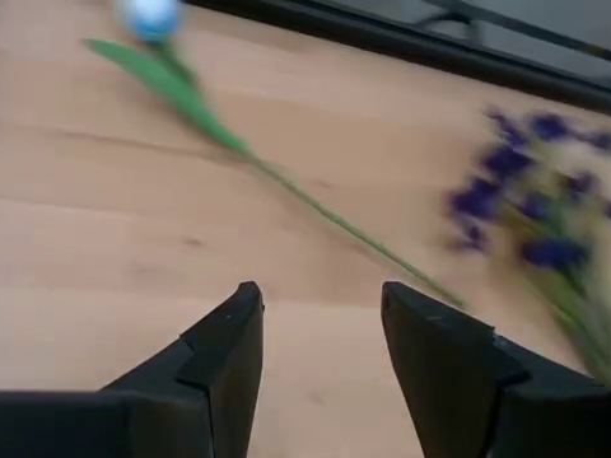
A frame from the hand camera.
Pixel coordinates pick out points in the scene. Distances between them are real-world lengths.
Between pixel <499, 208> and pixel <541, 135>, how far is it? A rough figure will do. around 9 cm
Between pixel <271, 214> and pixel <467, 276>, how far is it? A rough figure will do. around 16 cm
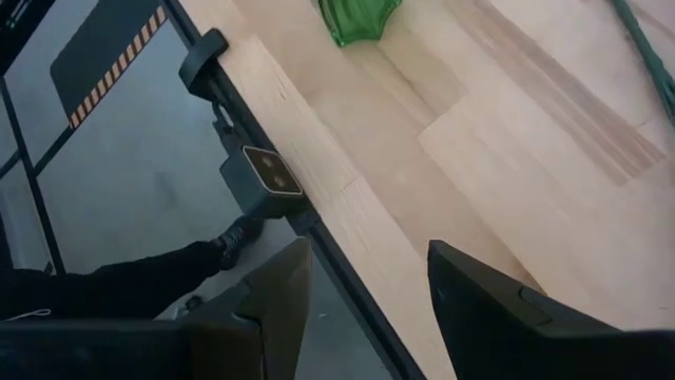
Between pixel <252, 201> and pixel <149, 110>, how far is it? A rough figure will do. around 171 cm
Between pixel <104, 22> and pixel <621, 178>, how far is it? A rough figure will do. around 239 cm
